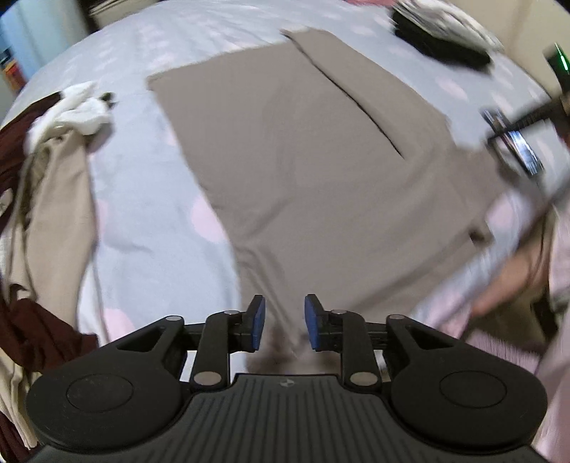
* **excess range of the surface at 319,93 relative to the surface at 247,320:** 23 cm
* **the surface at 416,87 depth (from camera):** 37 cm
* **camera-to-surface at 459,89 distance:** 38 cm
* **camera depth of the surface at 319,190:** 26 cm
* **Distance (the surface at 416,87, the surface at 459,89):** 12 cm
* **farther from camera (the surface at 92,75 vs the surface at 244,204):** the surface at 92,75
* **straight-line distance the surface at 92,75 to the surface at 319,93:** 53 cm
